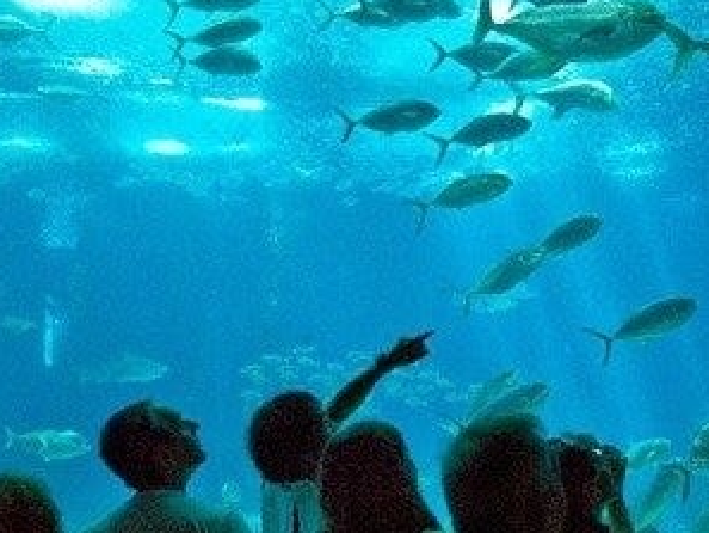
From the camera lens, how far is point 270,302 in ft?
216

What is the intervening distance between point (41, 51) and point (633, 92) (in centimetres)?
1580

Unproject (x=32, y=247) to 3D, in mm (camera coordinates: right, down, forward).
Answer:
(-18721, -1017, 63624)

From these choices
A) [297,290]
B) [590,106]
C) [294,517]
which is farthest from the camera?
[297,290]

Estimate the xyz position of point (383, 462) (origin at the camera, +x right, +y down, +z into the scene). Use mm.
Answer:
(75, 506, 2658)

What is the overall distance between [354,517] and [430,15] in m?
10.4

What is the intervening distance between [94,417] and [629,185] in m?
26.7

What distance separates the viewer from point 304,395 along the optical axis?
3.50m

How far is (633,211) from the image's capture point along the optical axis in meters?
51.1

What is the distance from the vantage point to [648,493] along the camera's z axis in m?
12.0

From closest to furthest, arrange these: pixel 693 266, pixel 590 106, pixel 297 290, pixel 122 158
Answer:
pixel 590 106 → pixel 122 158 → pixel 693 266 → pixel 297 290

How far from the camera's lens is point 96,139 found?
1499 inches

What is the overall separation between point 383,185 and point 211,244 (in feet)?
63.1

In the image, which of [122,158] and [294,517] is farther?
[122,158]

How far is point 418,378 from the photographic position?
4212cm

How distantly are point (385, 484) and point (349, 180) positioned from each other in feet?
136

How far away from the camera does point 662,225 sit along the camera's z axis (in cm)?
5447

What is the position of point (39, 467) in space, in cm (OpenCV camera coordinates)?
(-1239, 801, 4238)

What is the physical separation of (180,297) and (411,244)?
15.7m

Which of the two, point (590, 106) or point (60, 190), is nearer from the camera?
point (590, 106)

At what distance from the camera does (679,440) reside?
56.9 metres

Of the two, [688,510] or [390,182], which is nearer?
[688,510]

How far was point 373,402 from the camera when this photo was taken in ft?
164
